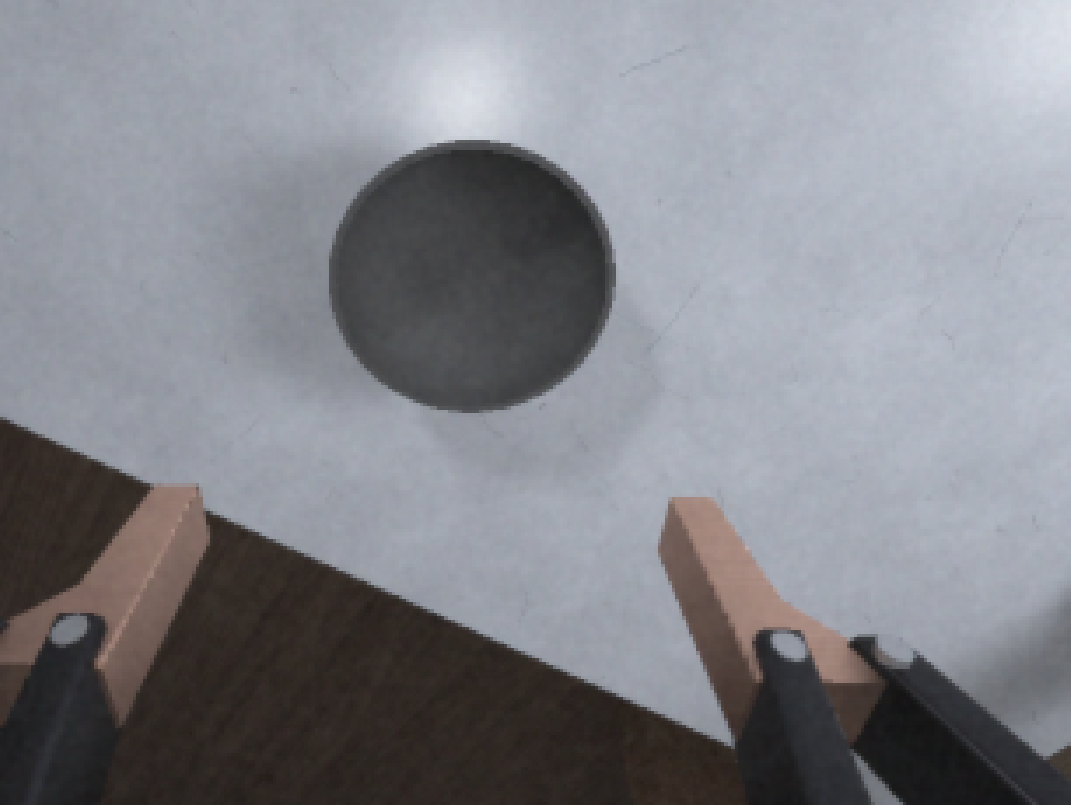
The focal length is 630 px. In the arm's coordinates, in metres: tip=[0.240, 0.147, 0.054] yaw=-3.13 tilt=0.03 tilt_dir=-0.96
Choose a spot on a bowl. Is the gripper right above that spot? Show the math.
Bowl: at (470, 274)
Spot straight below the gripper: (448, 280)
Gap right in the picture ≈ 0.009 m
Gap up in the picture ≈ 0.002 m
Picture right, in the arm's axes = (cos(yaw), sin(yaw)) = (cos(-3.13), sin(-3.13)) = (-1.000, -0.012)
Picture up, in the arm's axes = (-sin(yaw), cos(yaw)) = (0.012, -1.000)
Move = gap right · picture right + gap up · picture up = 0.009 · (-1.000, -0.012) + 0.002 · (0.012, -1.000) = (-0.009, -0.002) m
New position = tip + move = (0.240, 0.147) + (-0.009, -0.002) = (0.231, 0.145) m
Length of the move = √((-0.009)² + (-0.002)²) = 0.009 m
Lined up (within 0.02 m)? 0.009 < 0.02, so yes
